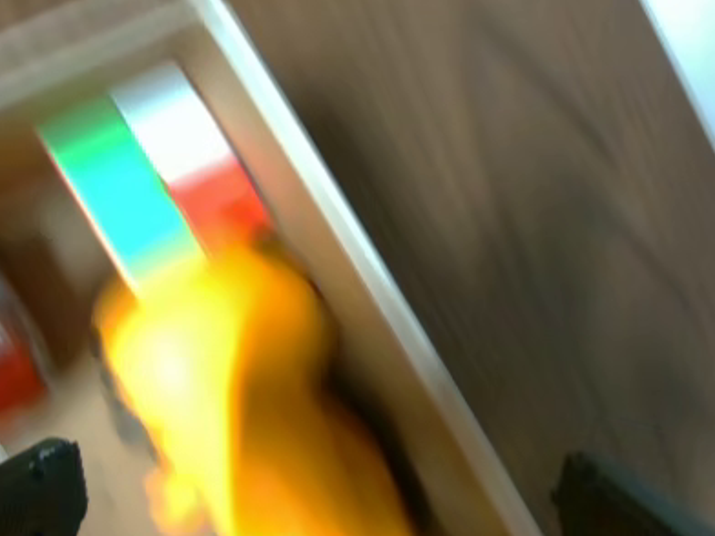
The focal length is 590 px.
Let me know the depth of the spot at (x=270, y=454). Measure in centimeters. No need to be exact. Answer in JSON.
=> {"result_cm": 17}
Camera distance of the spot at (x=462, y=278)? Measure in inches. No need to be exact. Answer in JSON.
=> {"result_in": 11}
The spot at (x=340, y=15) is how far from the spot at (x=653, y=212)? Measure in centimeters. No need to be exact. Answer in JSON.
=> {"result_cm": 19}
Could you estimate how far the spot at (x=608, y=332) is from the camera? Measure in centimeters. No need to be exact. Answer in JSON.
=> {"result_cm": 30}
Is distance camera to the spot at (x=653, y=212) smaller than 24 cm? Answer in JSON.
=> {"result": false}
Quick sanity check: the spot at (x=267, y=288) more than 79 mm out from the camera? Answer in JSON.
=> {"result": true}
